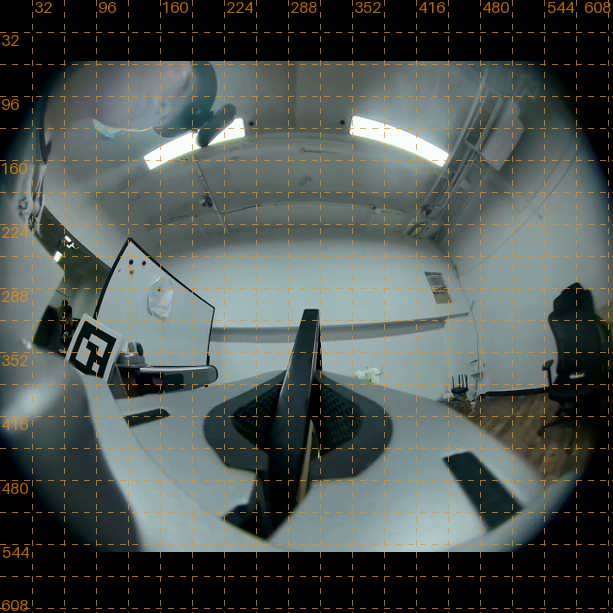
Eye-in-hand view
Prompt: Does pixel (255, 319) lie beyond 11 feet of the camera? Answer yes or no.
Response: no

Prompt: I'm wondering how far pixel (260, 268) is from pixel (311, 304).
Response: It's about 2.7 feet.

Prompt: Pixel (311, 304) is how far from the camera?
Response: Somewhere near 5.4 feet.

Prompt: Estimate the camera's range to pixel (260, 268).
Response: Its depth is about 6.0 feet.

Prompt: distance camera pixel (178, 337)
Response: Pixel (178, 337) sits about 3.2 feet away.

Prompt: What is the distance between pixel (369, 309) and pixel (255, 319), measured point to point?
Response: Around 4.3 feet.

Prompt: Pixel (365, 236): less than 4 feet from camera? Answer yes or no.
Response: no

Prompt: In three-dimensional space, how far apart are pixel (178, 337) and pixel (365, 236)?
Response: I'd say 8.9 feet.

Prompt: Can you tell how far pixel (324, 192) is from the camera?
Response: Depth: 6.0 feet.

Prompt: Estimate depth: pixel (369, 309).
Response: 5.4 feet, roughly.

